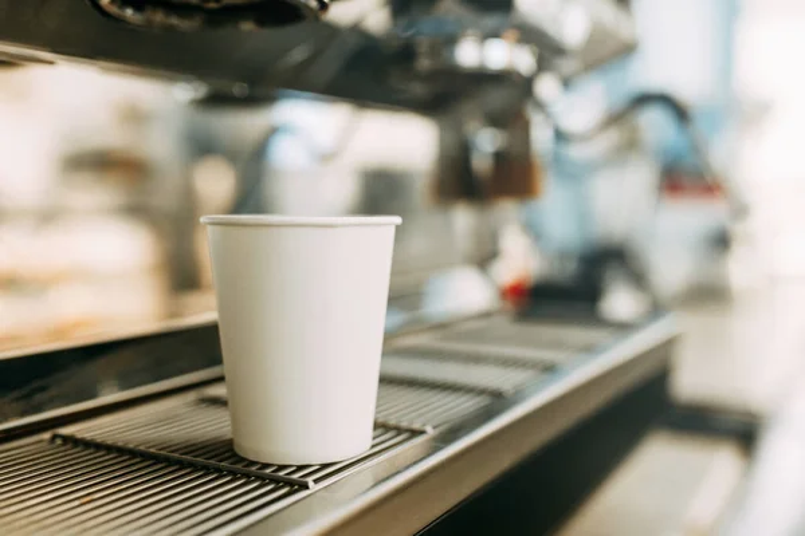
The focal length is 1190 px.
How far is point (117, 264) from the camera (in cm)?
61.1
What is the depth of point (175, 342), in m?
0.632
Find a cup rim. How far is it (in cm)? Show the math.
Position in the image: (297, 220)
Edge pixels: (200, 220), (401, 223)
Size in pixels = sqrt((401 - 200)^2 + (223 - 220)^2) = 201 px
Actual size: about 7.8 cm
Distance from the camera = focal length * actual size / size in pixels = 1190 * 7.8 / 201 = 46.2 cm
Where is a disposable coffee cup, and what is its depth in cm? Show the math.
Position in the image: (301, 331)
Edge pixels: (301, 219), (303, 462)
Size in pixels = sqrt((303 - 301)^2 + (462 - 219)^2) = 243 px
Actual size: about 9.7 cm
Distance from the camera = focal length * actual size / size in pixels = 1190 * 9.7 / 243 = 47.5 cm
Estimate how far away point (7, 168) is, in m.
0.554
